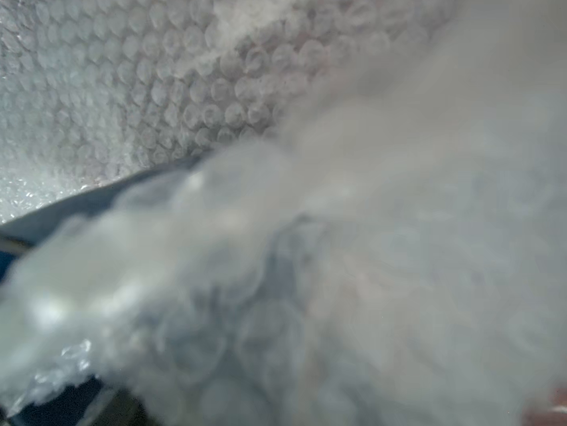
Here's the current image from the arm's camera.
Do you need to move left to be aligned with the bubble wrap at (103, 64)? Return a boolean.
True
To aim straight at the bubble wrap at (103, 64), how far up or down in the gripper frame should the gripper travel? Tell me briefly.
Looks like 8.0 cm up.
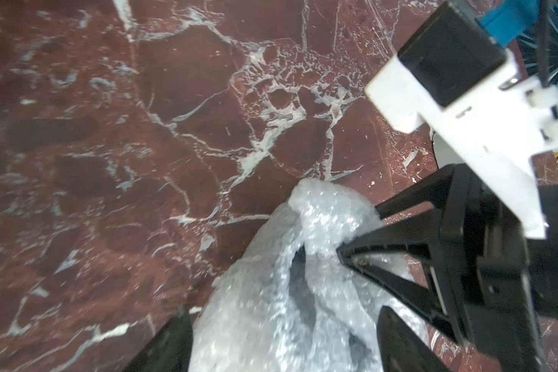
To aim straight at the bubble wrap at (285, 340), how far up or down in the gripper frame should the gripper travel? Tell me briefly.
Looks like 5.4 cm down.
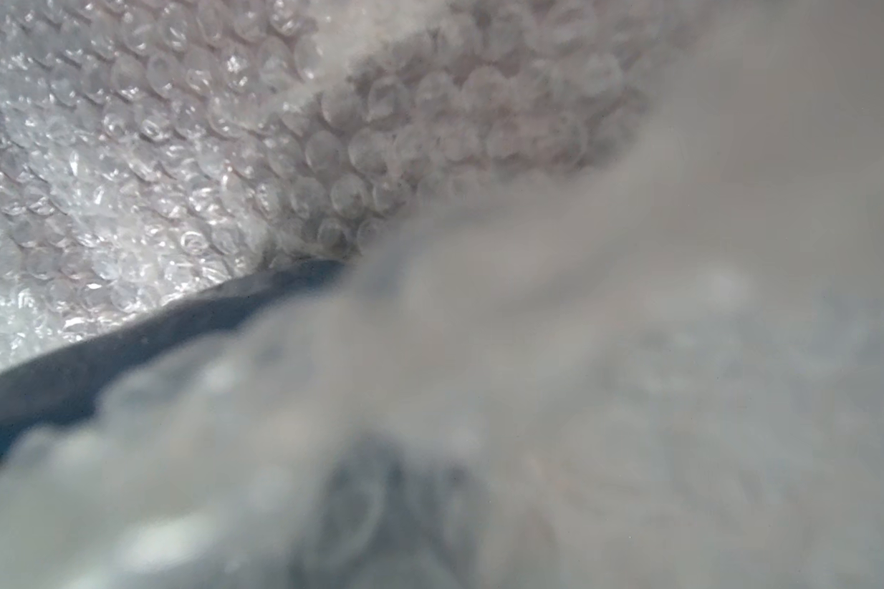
To aim straight at the bubble wrap at (81, 122), how far up or down in the gripper frame should the gripper travel? Tell me briefly.
Looks like 7.0 cm up.
